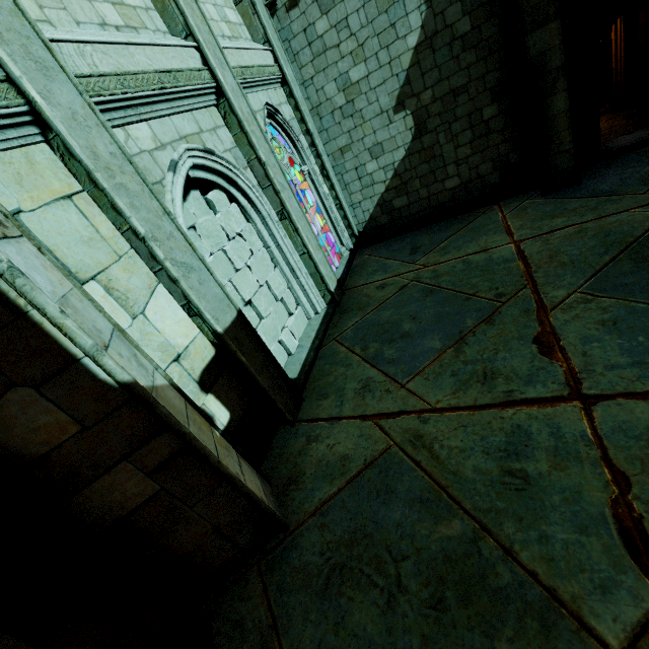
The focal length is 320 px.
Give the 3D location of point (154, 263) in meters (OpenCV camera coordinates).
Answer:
(-2.02, -0.73, 3.86)

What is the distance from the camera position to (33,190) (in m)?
3.06

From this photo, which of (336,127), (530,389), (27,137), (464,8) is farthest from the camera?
(336,127)

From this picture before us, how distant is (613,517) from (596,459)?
0.52 m

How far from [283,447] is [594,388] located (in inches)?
160

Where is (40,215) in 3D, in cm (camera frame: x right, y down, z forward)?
(-268, -103, 306)

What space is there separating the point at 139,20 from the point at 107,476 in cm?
616

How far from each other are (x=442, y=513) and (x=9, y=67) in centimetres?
573

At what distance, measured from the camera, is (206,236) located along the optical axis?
17.7 ft

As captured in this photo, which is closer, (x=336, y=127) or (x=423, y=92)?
(x=423, y=92)

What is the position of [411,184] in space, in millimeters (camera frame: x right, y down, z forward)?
(2388, -3868, 8938)

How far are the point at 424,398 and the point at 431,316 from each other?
1869 mm

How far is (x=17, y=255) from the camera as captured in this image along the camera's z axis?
238 cm

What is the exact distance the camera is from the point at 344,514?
3746 millimetres

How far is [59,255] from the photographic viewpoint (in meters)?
3.13

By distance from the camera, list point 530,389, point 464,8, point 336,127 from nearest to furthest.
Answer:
1. point 530,389
2. point 464,8
3. point 336,127

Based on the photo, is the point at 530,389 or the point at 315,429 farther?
the point at 315,429

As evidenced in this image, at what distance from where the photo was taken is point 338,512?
3.80 meters

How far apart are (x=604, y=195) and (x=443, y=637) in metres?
7.86

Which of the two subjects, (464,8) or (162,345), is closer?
(162,345)

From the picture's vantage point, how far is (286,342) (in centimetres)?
667

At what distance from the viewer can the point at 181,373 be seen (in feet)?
13.2

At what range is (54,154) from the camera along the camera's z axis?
328cm
